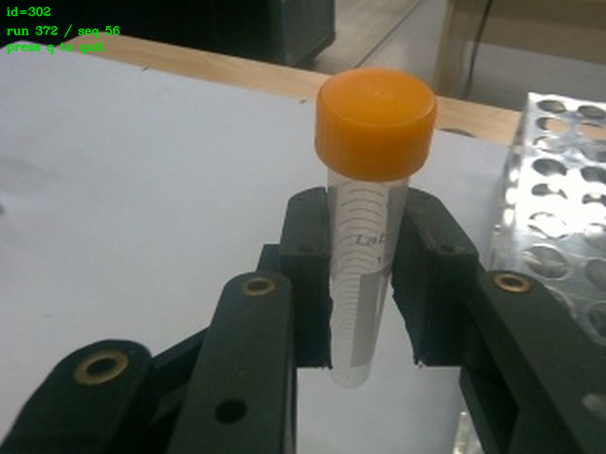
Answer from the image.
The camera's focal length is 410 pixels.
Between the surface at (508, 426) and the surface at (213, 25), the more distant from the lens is the surface at (213, 25).
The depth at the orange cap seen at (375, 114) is 58 mm.
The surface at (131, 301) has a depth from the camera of 255 mm.
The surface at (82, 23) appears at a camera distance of 1282 mm.
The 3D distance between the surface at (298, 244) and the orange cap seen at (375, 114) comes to 31 mm.
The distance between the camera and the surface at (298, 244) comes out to 79 mm.
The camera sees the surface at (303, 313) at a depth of 79 mm.
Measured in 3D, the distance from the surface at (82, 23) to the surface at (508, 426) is 1545 mm.
